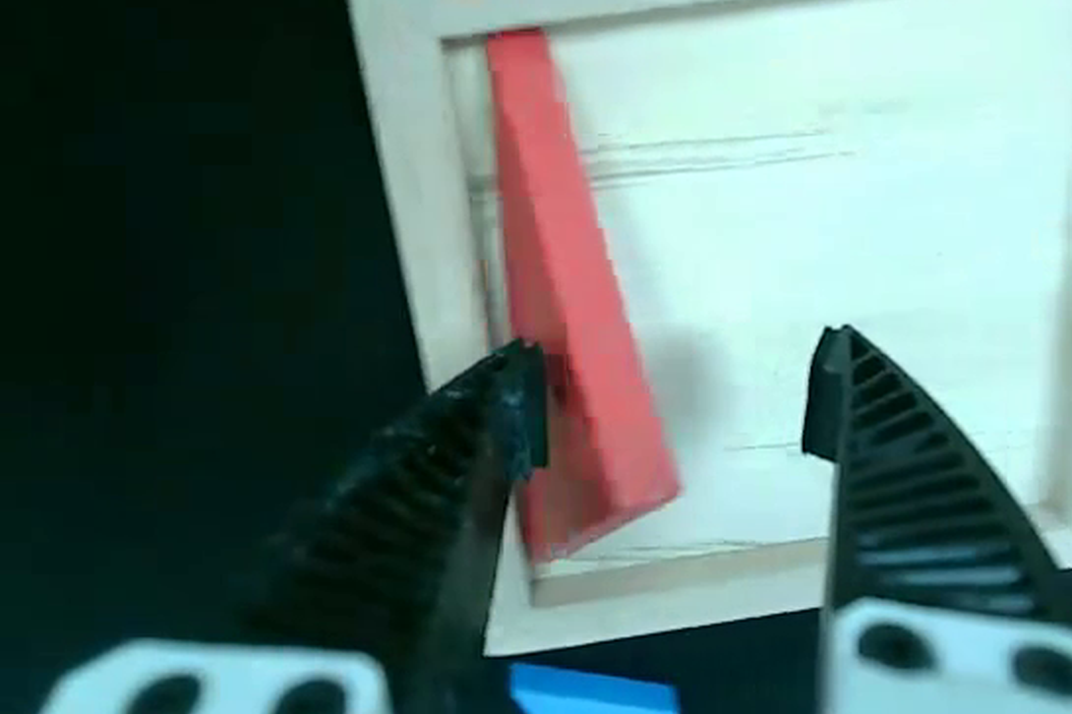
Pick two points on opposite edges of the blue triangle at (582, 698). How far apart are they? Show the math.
Physical size ≈ 3.3 cm
Opposite edges: (512, 698), (675, 698)
Size in the image = 675 − 512 = 163 px
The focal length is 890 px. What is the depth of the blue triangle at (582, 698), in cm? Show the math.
Distance from the camera = focal length × physical size ÷ size in the image = 890 × 3.3 ÷ 163 = 18.0 cm
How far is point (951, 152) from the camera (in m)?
0.14
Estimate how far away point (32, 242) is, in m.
0.13
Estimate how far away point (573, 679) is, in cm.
18.0
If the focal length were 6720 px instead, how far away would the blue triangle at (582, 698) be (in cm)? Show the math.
Distance from the camera = focal length × physical size ÷ size in the image = 6720 × 3.3 ÷ 163 = 136.0 cm
